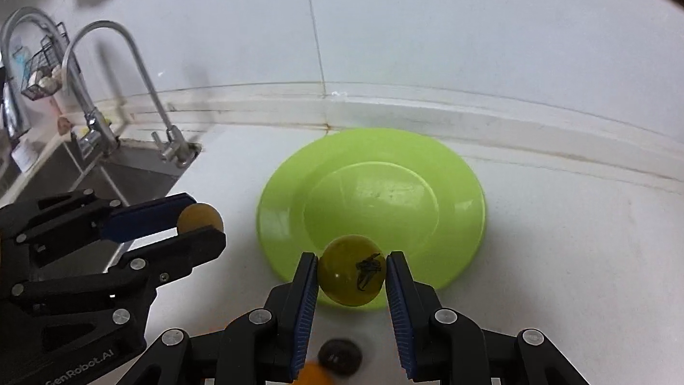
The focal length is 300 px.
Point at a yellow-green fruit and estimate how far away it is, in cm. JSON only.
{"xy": [353, 271], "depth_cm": 10.8}
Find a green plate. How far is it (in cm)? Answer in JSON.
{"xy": [463, 216], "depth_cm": 25.7}
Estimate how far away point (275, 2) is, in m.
0.303
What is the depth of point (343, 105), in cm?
37.3
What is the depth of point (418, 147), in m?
0.328
